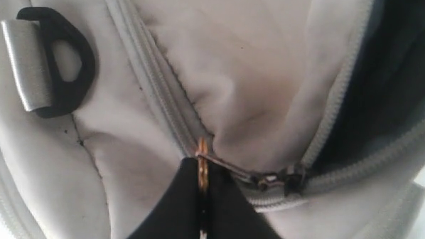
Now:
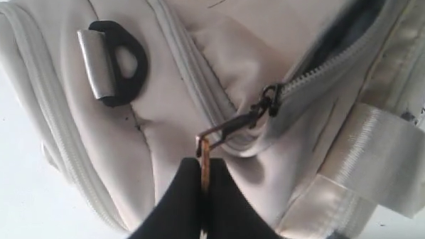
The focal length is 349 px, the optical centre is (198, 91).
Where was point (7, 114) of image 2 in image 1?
out of view
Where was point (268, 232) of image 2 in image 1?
on the gripper
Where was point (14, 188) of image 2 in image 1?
out of view
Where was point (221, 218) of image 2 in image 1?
on the gripper
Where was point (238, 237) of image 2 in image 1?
on the gripper
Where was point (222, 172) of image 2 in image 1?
on the gripper
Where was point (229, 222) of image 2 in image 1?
on the gripper
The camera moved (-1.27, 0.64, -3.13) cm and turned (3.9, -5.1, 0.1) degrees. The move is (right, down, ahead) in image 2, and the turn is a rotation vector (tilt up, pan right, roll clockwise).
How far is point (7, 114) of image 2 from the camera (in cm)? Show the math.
Match in image 1: out of view, so can't triangulate
Depth ≈ 46.2 cm
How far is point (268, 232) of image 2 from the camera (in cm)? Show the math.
Match in image 1: it moves with the camera, so can't triangulate
Depth ≈ 7.5 cm
